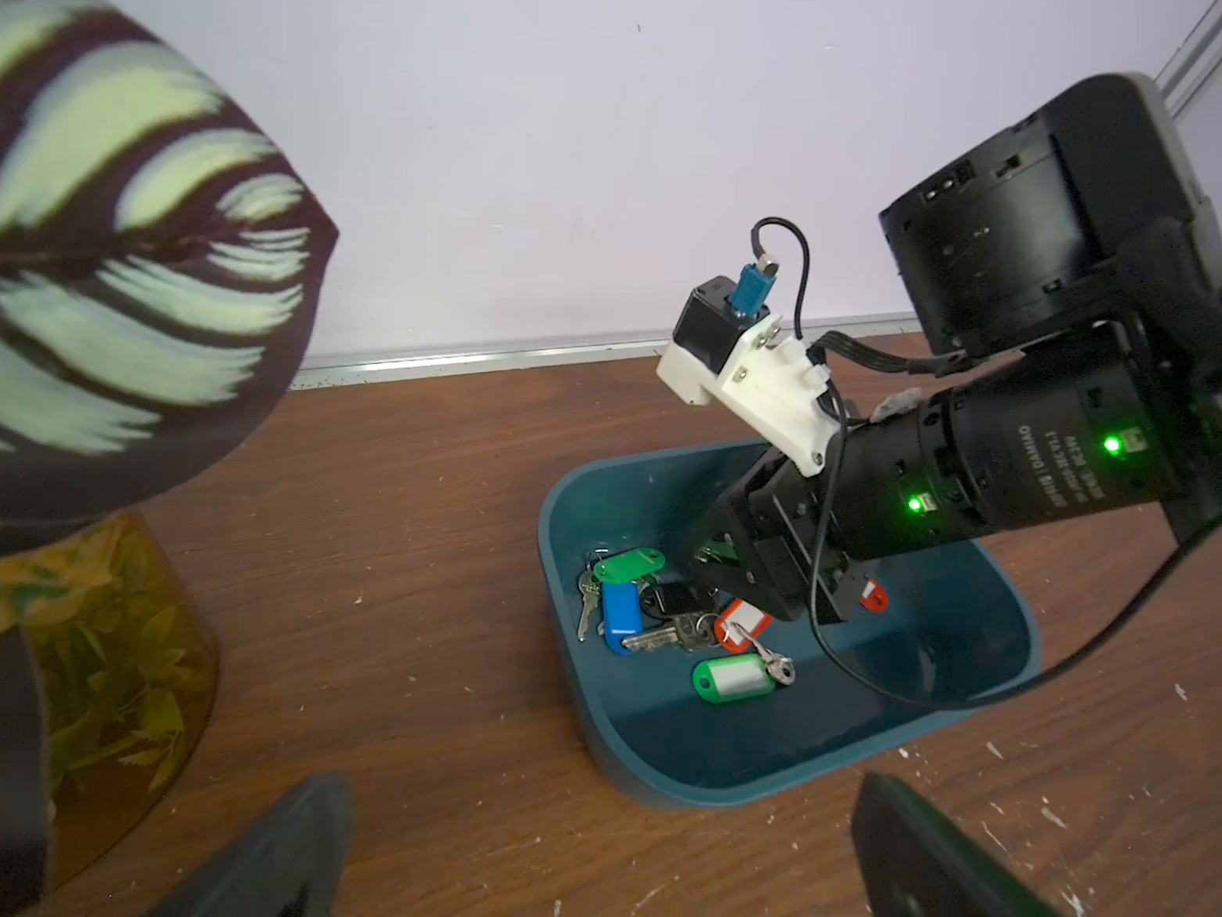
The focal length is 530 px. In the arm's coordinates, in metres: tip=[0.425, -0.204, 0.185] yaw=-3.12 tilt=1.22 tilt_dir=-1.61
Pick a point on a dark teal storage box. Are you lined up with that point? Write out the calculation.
Dark teal storage box: pixel (685, 751)
Going straight down, the gripper lands at: (521, 910)
Gap right in the picture ≈ 0.078 m
Gap up in the picture ≈ 0.061 m
Picture right, in the arm's axes = (cos(yaw), sin(yaw)) = (cos(-3.12), sin(-3.12)) = (-1.000, -0.022)
Picture up, in the arm's axes = (-sin(yaw), cos(yaw)) = (0.022, -1.000)
Move = gap right × picture right + gap up × picture up = 0.078 × (-1.000, -0.022) + 0.061 × (0.022, -1.000) = (-0.077, -0.063) m
New position = tip + move = (0.425, -0.204) + (-0.077, -0.063) = (0.348, -0.267) m
Length of the move = √((-0.077)² + (-0.063)²) = 0.099 m
Lined up (within 0.02 m)? 0.099 ≥ 0.02, so no
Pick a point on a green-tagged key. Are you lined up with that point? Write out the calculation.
Green-tagged key: pixel (623, 569)
Going straight down, the gripper lands at: (521, 910)
Gap right in the picture ≈ 0.046 m
Gap up in the picture ≈ 0.150 m
Picture right, in the arm's axes = (cos(yaw), sin(yaw)) = (cos(-3.12), sin(-3.12)) = (-1.000, -0.022)
Picture up, in the arm's axes = (-sin(yaw), cos(yaw)) = (0.022, -1.000)
Move = gap right × picture right + gap up × picture up = 0.046 × (-1.000, -0.022) + 0.150 × (0.022, -1.000) = (-0.043, -0.151) m
New position = tip + move = (0.425, -0.204) + (-0.043, -0.151) = (0.382, -0.355) m
Length of the move = √((-0.043)² + (-0.151)²) = 0.157 m
Lined up (within 0.02 m)? 0.157 ≥ 0.02, so no
